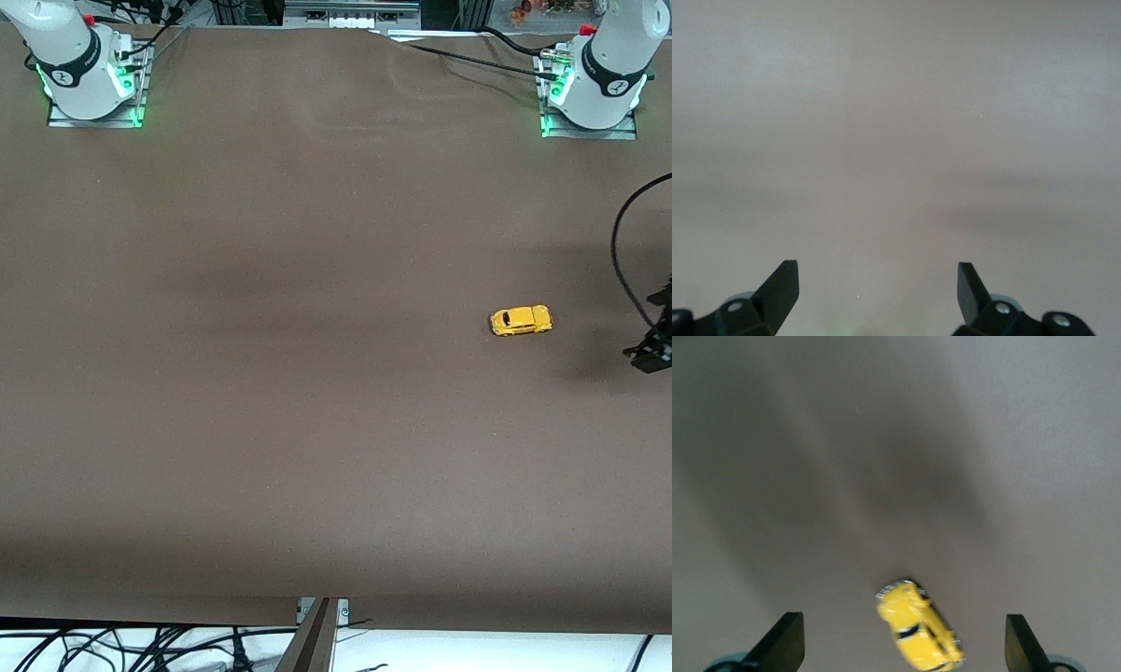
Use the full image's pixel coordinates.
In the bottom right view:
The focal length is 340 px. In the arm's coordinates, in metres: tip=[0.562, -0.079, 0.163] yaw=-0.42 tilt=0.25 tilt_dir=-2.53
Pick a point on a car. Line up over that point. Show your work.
Car: at (917, 627)
Spot straight below the gripper: (940, 502)
Error right in the picture ≈ -0.019 m
Error up in the picture ≈ -0.115 m
Picture right, in the arm's axes = (cos(yaw), sin(yaw)) = (cos(-0.42), sin(-0.42)) = (0.913, -0.408)
Picture up, in the arm's axes = (-sin(yaw), cos(yaw)) = (0.408, 0.913)
Move = error right × picture right + error up × picture up = -0.019 × (0.913, -0.408) + (-0.115) × (0.408, 0.913) = (-0.064, -0.097) m
Goal = tip + move = (0.562, -0.079) + (-0.064, -0.097) = (0.498, -0.176) m
Distance to move = √((-0.064)² + (-0.097)²) = 0.116 m
Lined up before moving (within 0.02 m)? 0.116 ≥ 0.02, so no
